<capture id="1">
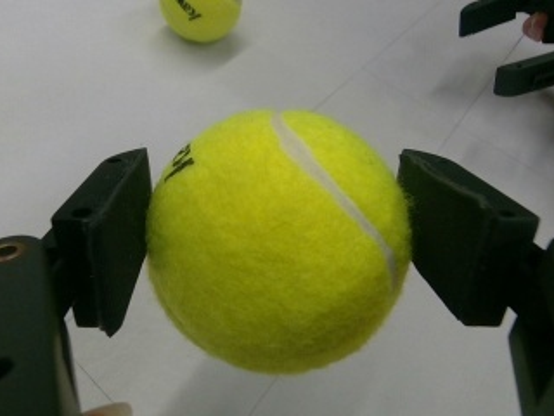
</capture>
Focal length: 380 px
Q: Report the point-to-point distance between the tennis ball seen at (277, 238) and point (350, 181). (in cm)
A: Just about 1.8 centimetres.
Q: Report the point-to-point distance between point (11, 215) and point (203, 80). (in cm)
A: Close to 16.2 centimetres.
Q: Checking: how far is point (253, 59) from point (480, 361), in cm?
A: Just about 26.2 centimetres.
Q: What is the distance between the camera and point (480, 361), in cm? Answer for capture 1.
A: I'd estimate 20.8 centimetres.
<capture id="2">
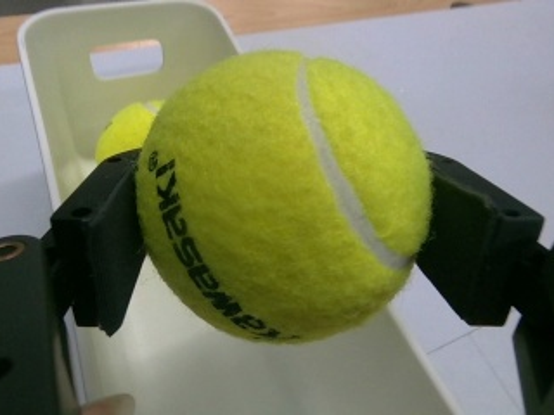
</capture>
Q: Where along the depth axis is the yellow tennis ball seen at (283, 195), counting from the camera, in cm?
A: I'd say 5.6 centimetres.
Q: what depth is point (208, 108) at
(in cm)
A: About 6.1 centimetres.
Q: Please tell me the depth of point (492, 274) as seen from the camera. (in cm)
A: I'd estimate 8.1 centimetres.
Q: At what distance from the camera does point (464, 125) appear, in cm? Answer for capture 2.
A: It's about 33.6 centimetres away.
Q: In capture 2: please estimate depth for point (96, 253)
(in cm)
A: I'd estimate 7.1 centimetres.
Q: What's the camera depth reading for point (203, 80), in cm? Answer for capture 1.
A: 28.4 centimetres from the camera.
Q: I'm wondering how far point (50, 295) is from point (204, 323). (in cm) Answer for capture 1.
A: I'd say 2.8 centimetres.
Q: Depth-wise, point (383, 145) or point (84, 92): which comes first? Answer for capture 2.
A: Point (383, 145) is closer.
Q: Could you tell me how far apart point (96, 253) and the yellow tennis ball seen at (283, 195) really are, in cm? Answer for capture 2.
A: About 4.0 centimetres, straight-line.
